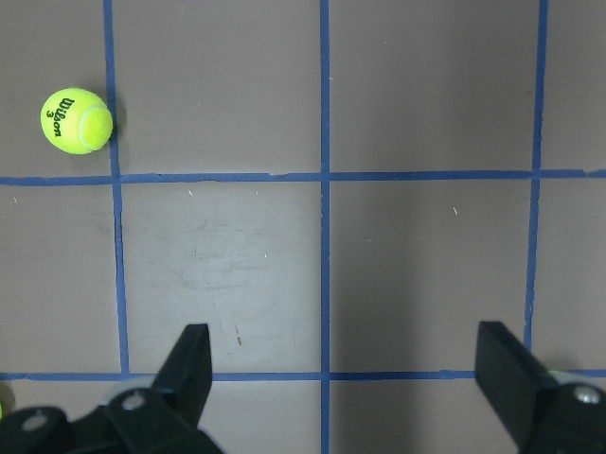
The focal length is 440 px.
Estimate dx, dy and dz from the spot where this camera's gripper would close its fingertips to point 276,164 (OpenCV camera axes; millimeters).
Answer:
(-51, -108, 342)

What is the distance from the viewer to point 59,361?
526 mm

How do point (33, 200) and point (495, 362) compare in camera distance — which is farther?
point (33, 200)

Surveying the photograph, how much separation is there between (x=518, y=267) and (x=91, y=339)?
50.7 centimetres

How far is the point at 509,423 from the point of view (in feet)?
0.392

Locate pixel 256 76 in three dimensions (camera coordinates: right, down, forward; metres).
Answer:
(-0.061, -0.166, 0.491)

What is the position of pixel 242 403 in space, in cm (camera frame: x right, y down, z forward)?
(-8.1, 21.3, 53.0)

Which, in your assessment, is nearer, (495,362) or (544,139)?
(495,362)

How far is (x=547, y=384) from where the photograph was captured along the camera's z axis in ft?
0.352

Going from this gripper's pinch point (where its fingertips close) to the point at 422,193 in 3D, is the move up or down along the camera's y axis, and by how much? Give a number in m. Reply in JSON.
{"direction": "up", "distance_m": 0.075}

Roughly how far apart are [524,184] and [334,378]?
31.4 centimetres

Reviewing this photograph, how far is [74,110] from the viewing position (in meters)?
0.434

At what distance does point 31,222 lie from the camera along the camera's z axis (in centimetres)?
50.9

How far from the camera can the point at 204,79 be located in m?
0.491

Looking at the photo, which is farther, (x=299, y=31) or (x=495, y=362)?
(x=299, y=31)

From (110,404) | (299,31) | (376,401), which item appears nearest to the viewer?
(110,404)

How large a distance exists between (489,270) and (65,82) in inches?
20.64

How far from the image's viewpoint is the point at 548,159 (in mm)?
500

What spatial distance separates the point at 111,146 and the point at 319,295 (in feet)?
0.957

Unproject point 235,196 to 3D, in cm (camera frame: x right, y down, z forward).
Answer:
(-8.6, -3.3, 50.5)

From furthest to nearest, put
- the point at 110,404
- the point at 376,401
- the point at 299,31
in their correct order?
the point at 376,401, the point at 299,31, the point at 110,404

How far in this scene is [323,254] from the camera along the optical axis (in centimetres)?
51.1

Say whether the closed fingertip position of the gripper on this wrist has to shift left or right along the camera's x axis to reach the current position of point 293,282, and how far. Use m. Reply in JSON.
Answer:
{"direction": "left", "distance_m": 0.032}

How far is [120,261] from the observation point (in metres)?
0.513

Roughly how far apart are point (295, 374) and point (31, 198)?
0.367 meters

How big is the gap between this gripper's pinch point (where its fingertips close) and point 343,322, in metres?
0.369

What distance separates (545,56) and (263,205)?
0.355 metres
